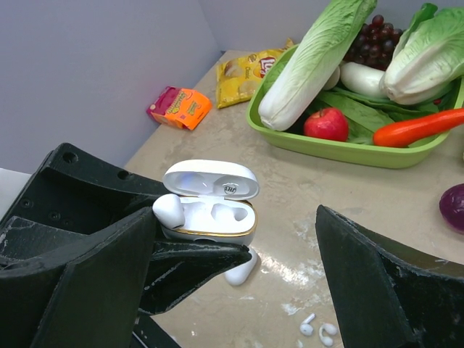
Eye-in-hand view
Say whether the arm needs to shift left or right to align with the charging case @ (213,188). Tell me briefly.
Hmm, left.

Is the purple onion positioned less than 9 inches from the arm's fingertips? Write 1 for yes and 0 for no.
0

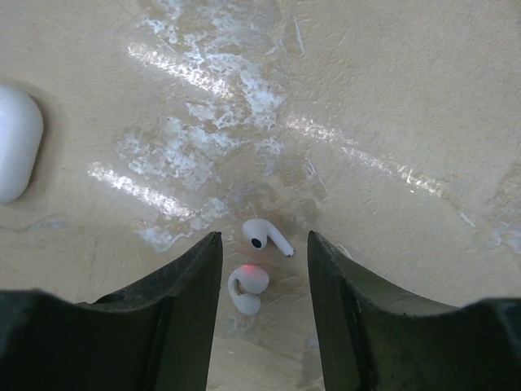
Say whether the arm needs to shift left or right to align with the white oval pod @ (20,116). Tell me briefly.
Hmm, left.

